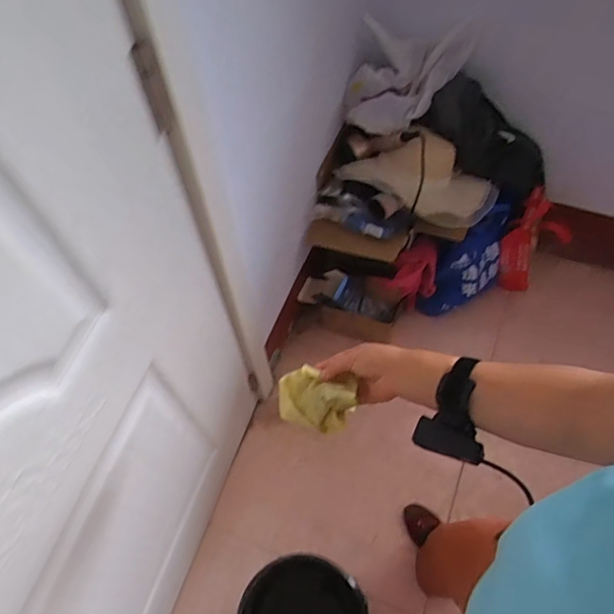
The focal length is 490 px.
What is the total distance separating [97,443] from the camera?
649 millimetres

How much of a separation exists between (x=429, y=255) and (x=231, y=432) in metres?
0.731

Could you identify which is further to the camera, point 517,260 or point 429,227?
point 517,260

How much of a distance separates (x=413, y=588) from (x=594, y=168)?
1.184 metres

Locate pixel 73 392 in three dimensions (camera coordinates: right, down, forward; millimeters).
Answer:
(-279, 102, 565)

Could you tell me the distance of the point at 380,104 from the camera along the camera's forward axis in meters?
1.272

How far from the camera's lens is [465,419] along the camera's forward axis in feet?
1.640

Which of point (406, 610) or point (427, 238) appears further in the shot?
point (427, 238)

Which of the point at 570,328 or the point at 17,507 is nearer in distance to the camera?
the point at 17,507

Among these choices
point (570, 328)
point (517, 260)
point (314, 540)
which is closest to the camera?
point (314, 540)

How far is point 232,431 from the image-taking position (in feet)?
4.356

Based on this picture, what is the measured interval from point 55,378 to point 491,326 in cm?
142.3

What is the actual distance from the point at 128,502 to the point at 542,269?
1339 mm

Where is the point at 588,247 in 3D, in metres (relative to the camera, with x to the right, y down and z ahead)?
(0.822, -0.171, 1.490)

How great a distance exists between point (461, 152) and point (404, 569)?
107.9 centimetres

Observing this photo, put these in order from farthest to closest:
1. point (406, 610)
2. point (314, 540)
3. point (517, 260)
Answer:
point (517, 260) → point (314, 540) → point (406, 610)

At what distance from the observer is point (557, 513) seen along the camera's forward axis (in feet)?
0.984

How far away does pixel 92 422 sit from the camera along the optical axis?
2.038 feet

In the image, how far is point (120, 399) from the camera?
0.688 metres

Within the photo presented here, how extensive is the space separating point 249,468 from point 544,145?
1.200 metres

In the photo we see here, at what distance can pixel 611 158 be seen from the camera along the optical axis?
1324mm

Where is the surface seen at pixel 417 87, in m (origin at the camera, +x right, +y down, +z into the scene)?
(0.289, -0.573, 1.350)

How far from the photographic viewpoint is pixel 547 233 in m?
1.449
